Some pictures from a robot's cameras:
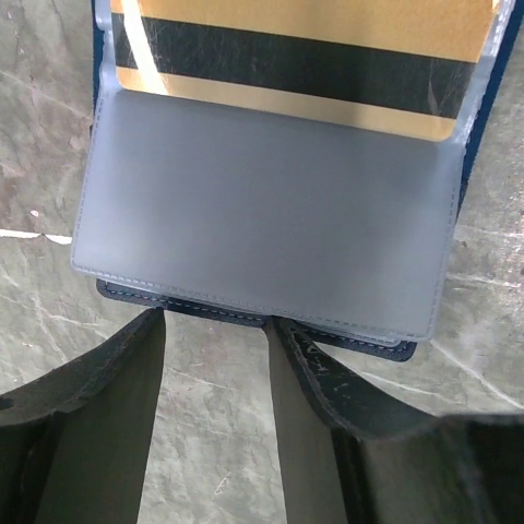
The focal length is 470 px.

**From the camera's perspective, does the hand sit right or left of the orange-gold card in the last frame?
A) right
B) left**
B)

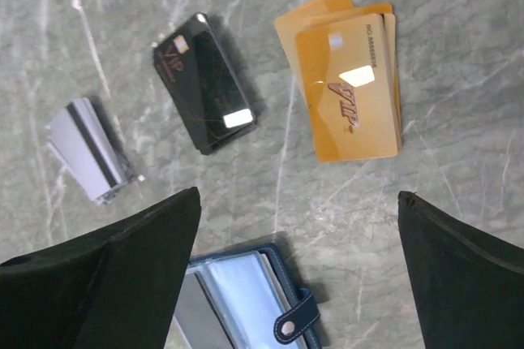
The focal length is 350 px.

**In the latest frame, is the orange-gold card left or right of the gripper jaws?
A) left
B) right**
B)

